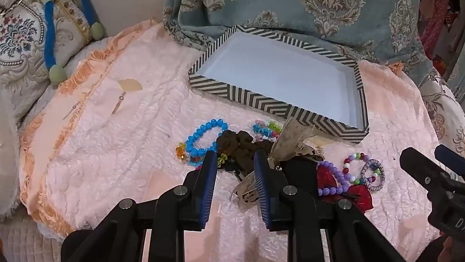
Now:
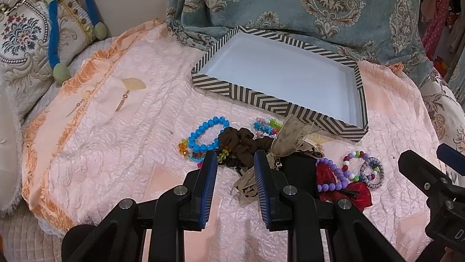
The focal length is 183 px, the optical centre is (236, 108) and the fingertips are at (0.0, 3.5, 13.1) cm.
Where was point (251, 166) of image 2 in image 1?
[251, 170]
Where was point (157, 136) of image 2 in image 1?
[154, 139]
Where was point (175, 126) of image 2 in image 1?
[172, 129]
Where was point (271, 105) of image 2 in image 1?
[270, 107]
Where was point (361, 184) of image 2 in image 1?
[361, 187]
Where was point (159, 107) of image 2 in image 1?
[156, 109]
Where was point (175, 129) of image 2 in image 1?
[172, 132]
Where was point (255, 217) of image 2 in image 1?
[255, 222]
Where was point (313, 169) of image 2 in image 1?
[314, 173]
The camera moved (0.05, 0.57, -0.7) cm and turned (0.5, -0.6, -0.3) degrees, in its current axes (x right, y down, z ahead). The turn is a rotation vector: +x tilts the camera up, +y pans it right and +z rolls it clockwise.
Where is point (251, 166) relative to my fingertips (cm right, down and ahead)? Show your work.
Match in image 1: (251, 170)
Lens distortion: small
With the camera's turn undone = (251, 170) rotated by (-0.5, 0.6, 0.3) degrees = (253, 172)
Disparity in y = 172 - 166 = 6 px, too small to triangulate
Depth by eye ~ 21.8 cm
Right of the camera ~ 1.9 cm
Down from the camera ~ 7.1 cm
From the fingertips = (right, down, depth) - fingertips = (1.9, 7.1, 21.8) - (0.0, 3.5, 13.1) = (1.9, 3.6, 8.7) cm
Would the fingertips close on that exact spot? no
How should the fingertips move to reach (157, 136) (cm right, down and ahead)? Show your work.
Match in image 1: (154, 139)
Lens distortion: small
With the camera's turn undone = (154, 139) rotated by (-0.5, 0.6, 0.3) degrees = (156, 140)
Disparity in y = 140 - 136 = 4 px, too small to triangulate
Depth by eye ~ 23.9 cm
Right of the camera ~ -11.2 cm
Down from the camera ~ 3.9 cm
From the fingertips = (right, down, depth) - fingertips = (-11.2, 3.9, 23.9) - (0.0, 3.5, 13.1) = (-11.2, 0.4, 10.8) cm
Would the fingertips close on that exact spot? no
